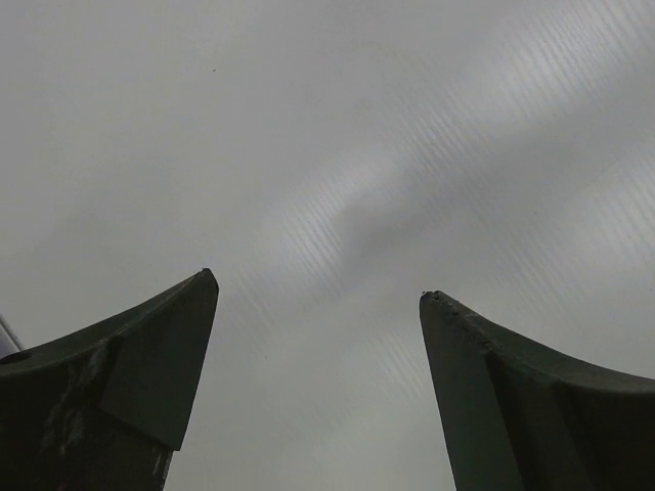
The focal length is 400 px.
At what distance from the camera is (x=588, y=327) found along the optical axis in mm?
252

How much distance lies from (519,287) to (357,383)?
12.8 centimetres

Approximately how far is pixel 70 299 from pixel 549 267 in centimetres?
36.3

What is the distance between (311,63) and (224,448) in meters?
0.296

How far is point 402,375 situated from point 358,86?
0.649 feet

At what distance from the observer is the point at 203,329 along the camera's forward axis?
13.8 cm

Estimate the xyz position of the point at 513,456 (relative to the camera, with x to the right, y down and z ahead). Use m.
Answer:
(0.037, 0.042, 0.081)

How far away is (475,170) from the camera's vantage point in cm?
25.1

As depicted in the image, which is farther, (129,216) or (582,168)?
(129,216)

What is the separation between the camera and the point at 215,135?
11.10 inches

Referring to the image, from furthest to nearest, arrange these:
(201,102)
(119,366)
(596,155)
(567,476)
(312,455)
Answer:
1. (312,455)
2. (201,102)
3. (596,155)
4. (119,366)
5. (567,476)

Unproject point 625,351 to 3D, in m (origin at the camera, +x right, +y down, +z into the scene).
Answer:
(0.186, 0.064, 0.250)

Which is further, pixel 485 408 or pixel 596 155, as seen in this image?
pixel 596 155

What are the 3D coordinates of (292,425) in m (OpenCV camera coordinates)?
(-0.029, 0.133, 0.304)

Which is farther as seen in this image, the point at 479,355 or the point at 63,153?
the point at 63,153

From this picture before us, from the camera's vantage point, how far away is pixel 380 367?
0.928 feet

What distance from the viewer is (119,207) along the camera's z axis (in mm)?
306

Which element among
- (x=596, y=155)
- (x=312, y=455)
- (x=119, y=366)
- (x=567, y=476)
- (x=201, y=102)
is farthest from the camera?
(x=312, y=455)

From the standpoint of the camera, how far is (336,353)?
11.33 inches

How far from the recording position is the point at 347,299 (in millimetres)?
280

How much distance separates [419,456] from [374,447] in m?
0.033

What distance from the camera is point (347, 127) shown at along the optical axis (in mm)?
263

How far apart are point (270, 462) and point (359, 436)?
7.7 centimetres
